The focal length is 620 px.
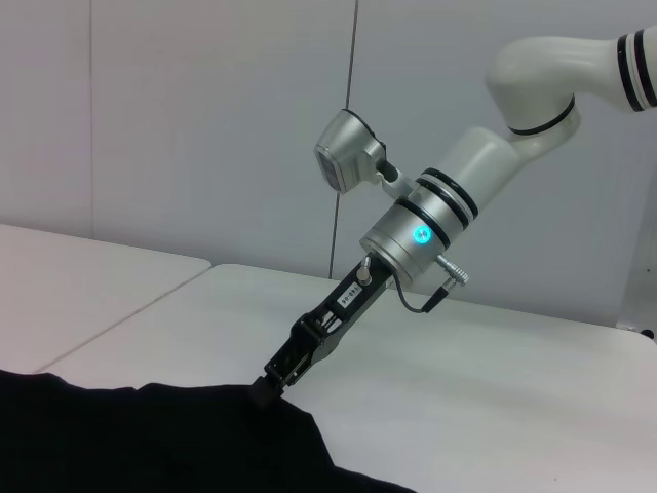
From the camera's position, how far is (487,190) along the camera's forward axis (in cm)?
50.5

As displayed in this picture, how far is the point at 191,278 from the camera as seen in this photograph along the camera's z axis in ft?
2.725

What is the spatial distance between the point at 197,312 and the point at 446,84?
0.428 m

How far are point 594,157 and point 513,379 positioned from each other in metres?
0.334

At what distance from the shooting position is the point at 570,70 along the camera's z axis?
1.561 ft

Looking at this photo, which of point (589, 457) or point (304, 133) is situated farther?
point (304, 133)

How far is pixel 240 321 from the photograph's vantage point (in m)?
0.706

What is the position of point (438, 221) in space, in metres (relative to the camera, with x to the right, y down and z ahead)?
(0.093, -0.023, 0.495)

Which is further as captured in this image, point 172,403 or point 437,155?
point 437,155

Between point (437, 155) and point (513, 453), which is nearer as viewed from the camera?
point (513, 453)

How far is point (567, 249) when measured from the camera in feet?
2.710

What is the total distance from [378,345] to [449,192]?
0.782 ft

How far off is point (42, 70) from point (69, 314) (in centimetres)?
43.4

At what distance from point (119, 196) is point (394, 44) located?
461 mm

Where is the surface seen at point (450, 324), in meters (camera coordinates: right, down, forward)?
(0.156, 0.090, 0.760)

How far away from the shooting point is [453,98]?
0.816 m

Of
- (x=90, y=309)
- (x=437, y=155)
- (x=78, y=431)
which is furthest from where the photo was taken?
(x=437, y=155)

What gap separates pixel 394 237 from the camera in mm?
493

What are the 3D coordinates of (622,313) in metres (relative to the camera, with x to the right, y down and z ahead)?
(0.397, 0.084, 0.832)

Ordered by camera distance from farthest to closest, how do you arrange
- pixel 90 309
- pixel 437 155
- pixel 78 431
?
pixel 437 155 > pixel 90 309 > pixel 78 431

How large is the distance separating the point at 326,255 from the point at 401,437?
429 millimetres

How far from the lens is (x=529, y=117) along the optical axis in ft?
1.669

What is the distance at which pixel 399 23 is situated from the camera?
2.652 feet
